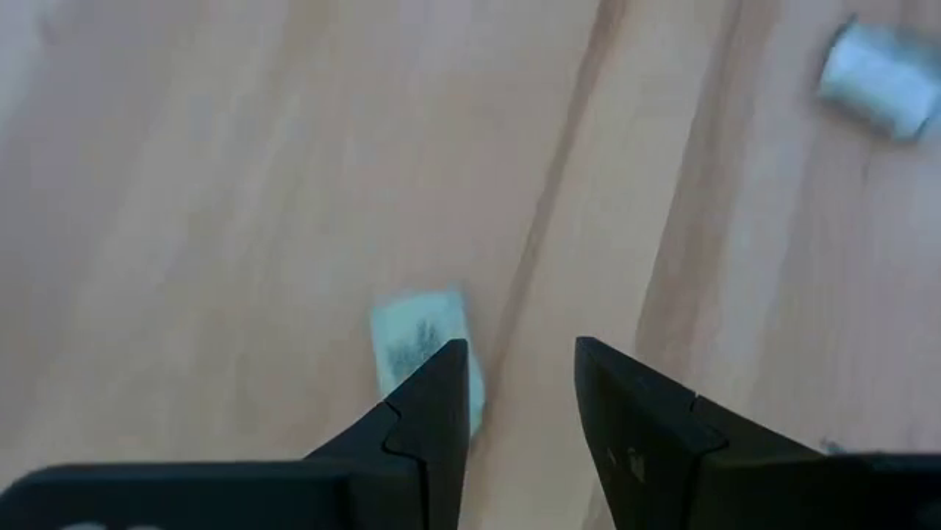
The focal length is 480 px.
TCP to the silvery packet located at column 879, row 66 along tool axis ... 95 mm
the silvery packet located at column 879, row 66 left/right of gripper ... Right
gripper-frame vertical shift to the silvery packet located at column 879, row 66 ... Up by 67 mm
